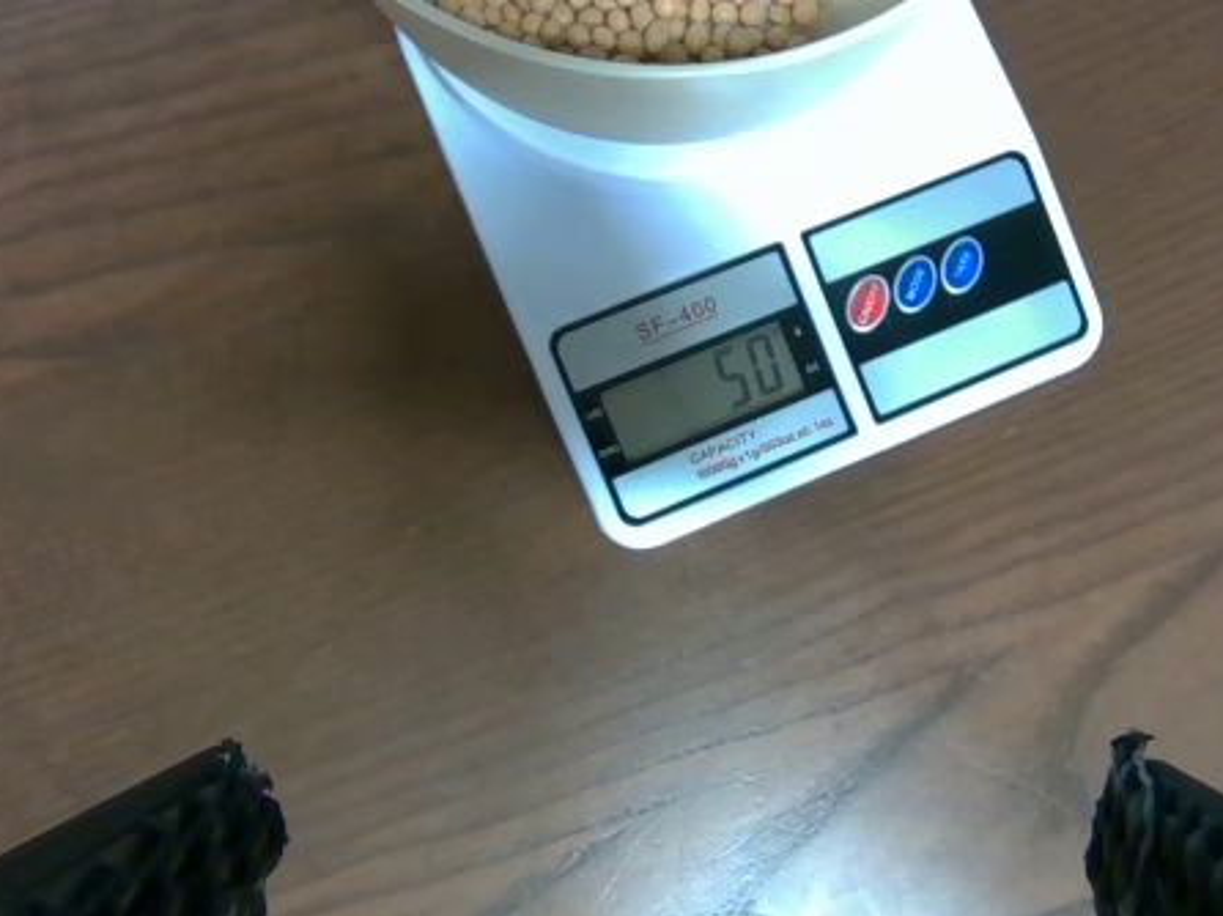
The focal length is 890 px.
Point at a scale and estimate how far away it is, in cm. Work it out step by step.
Location: (796, 286)
Edges: (508, 301), (1009, 93)
Apparent span = √((1009 - 508)² + (301 - 93)²) = 542 px
Actual span ≈ 14.8 cm
Distance = focal length × actual span / apparent span = 890 × 14.8 / 542 = 24.3 cm
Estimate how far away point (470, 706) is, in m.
0.24
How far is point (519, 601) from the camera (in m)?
0.24
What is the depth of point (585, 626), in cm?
24.5
